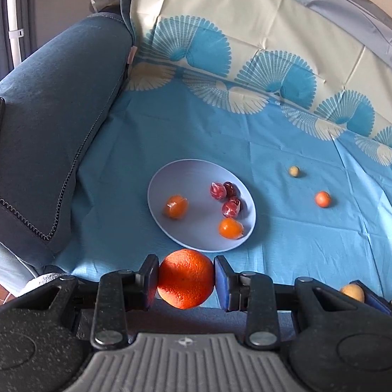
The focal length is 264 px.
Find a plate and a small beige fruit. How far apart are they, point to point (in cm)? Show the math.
Plate: pixel (195, 173), depth: about 50.3 cm
Small beige fruit: pixel (294, 172), depth: about 58.2 cm
Gap across the image: about 23.7 cm
Depth gap = 58.2 - 50.3 = 7.9 cm
Total distance = sqrt(gap across the image^2 + depth gap^2) = sqrt(23.7^2 + 7.9^2) = 25.0 cm
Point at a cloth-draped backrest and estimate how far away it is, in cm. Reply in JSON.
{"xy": [266, 33], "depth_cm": 61.8}
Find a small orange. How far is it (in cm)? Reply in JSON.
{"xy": [323, 198], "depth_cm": 54.2}
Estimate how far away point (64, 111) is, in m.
0.373
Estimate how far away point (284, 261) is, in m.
0.445
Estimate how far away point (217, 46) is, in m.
0.653
